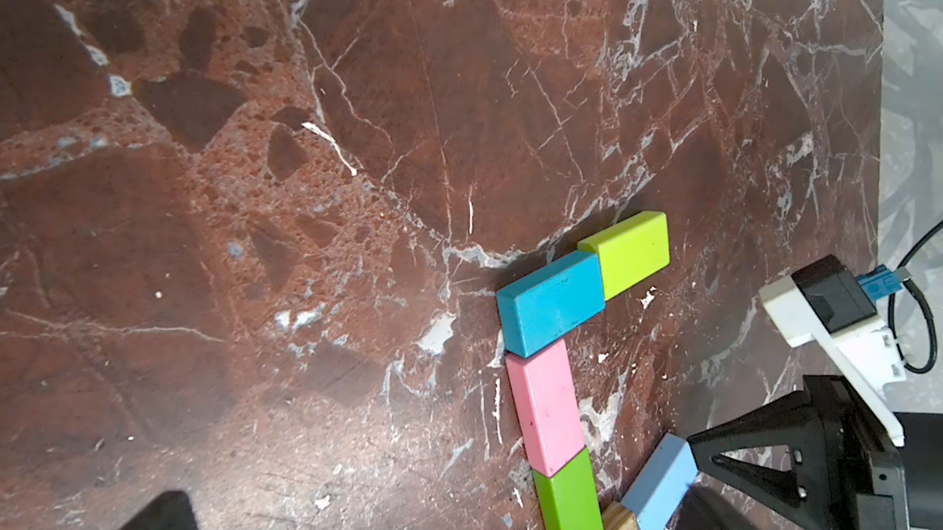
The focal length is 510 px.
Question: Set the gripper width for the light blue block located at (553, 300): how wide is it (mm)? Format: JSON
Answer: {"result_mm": 34}

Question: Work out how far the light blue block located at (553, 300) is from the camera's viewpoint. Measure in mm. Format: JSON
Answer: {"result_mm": 248}

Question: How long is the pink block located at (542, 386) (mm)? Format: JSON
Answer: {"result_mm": 61}

